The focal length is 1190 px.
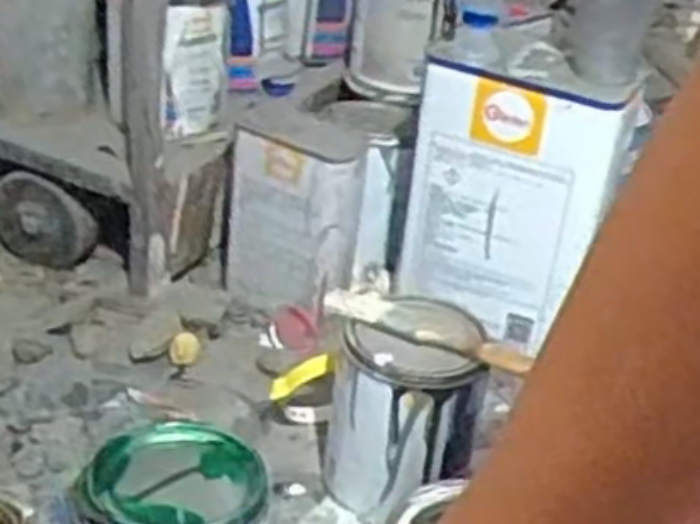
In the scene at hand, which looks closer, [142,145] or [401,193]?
[142,145]

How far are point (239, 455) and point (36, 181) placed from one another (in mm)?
478

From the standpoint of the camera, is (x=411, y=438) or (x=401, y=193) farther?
(x=401, y=193)

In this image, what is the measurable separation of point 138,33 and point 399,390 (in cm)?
35.7

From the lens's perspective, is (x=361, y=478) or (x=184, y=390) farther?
(x=184, y=390)

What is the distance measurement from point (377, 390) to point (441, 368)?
47mm

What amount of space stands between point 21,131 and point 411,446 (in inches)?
17.61

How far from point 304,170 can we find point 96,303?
0.719 ft

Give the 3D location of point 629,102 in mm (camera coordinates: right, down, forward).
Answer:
(216, -123, 923)

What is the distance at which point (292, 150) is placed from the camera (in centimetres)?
98.0

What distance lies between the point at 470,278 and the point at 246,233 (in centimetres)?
20.1

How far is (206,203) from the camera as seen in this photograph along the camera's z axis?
107.3 centimetres

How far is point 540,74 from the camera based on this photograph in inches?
37.14

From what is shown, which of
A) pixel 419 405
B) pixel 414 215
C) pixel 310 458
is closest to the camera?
pixel 419 405

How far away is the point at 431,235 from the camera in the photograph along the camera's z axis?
1.02 meters

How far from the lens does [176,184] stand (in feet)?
3.27

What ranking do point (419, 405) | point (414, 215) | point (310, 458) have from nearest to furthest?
1. point (419, 405)
2. point (310, 458)
3. point (414, 215)

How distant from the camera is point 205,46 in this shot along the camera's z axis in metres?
1.04

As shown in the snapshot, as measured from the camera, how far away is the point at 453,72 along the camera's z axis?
937mm

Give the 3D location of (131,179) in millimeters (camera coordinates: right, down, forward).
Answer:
(-180, -68, 990)

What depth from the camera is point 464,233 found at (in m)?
1.01

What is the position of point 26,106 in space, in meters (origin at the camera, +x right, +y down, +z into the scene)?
(-0.285, -0.137, 1.059)

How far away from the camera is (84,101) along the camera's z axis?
1.07m
